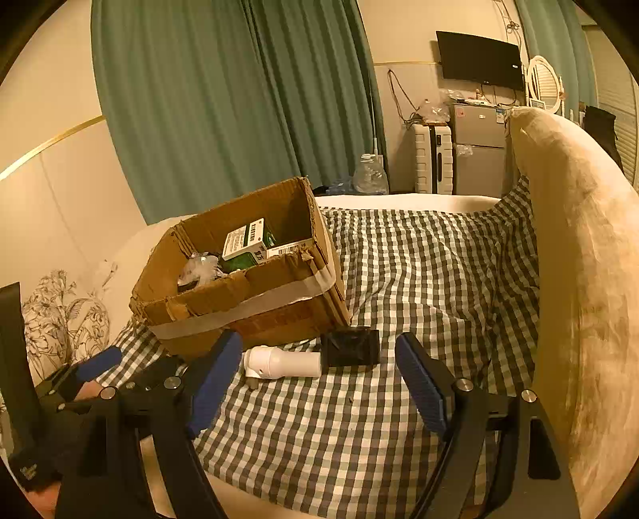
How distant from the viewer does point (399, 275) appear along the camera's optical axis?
1.226 feet

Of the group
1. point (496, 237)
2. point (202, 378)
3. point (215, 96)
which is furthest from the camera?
point (215, 96)

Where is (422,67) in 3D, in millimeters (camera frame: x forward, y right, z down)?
(1318, 805, -1564)

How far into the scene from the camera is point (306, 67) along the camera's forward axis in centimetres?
159.8

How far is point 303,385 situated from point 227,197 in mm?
1411

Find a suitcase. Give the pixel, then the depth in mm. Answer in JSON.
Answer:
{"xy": [433, 159], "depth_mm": 1448}

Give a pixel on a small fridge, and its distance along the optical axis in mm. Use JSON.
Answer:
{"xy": [477, 151], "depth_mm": 1299}

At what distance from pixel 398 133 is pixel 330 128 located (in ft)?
1.968

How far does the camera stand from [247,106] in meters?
1.552

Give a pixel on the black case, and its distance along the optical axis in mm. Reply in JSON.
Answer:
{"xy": [352, 347], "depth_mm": 281}

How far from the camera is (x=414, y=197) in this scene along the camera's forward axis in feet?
1.822

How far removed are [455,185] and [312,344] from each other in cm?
169.9

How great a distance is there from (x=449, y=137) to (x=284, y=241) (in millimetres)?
1502

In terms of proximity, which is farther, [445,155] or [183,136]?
[445,155]

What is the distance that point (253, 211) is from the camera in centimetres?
43.1

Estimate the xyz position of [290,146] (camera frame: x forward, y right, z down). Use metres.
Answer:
(2.079, -0.268, -1.123)

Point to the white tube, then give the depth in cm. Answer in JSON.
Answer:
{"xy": [283, 361], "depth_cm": 29.1}

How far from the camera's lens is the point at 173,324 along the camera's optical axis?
0.264 m

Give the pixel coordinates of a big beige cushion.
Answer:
[578, 279]

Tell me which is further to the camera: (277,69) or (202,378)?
(277,69)

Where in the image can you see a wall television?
[479, 60]

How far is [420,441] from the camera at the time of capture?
7.76 inches

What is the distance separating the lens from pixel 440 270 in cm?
36.0
